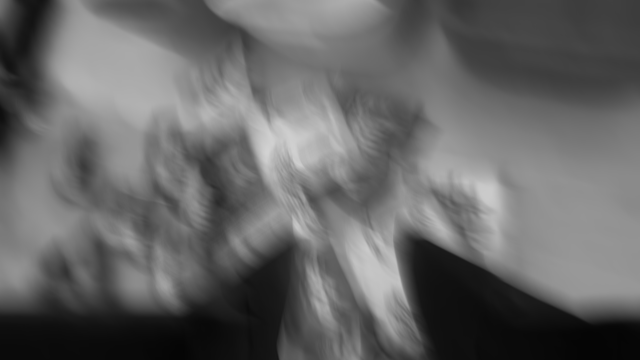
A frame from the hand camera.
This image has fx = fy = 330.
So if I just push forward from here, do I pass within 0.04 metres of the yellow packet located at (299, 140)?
yes

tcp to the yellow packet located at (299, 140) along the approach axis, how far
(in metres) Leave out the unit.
0.144

